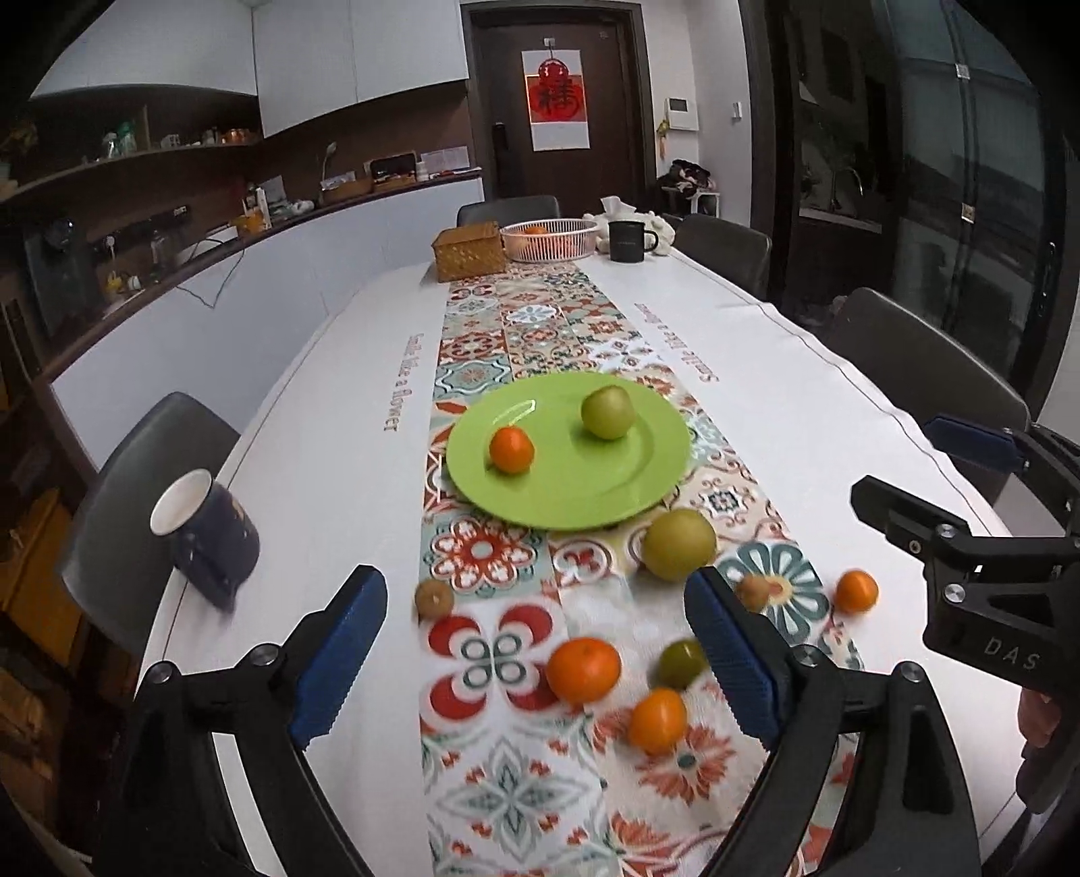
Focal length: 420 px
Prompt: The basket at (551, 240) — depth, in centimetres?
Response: 88.8 cm.

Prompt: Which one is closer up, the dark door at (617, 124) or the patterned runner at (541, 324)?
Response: The patterned runner.

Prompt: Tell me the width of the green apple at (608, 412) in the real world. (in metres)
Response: 0.049 m.

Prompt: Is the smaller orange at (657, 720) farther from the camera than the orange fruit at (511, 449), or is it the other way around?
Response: The orange fruit.

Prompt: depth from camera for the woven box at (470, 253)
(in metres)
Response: 0.856 m.

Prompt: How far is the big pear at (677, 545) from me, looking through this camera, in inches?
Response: 9.7 in.

